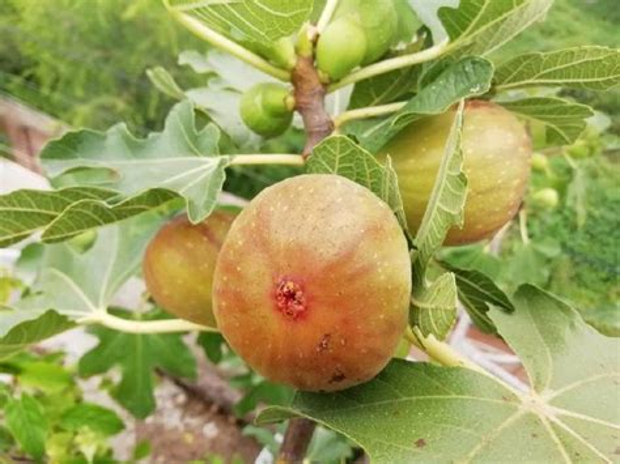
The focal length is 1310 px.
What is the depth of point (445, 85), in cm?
37.2
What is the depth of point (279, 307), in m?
0.32
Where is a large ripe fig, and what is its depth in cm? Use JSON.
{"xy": [313, 284], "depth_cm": 31.9}
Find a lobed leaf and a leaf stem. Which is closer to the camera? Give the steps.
Lobed leaf: pixel (429, 101), depth ≈ 37.1 cm
Leaf stem: pixel (143, 324), depth ≈ 43.4 cm
Compare the depths: 37.1 < 43.4
Closer: lobed leaf
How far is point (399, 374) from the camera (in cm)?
35.9
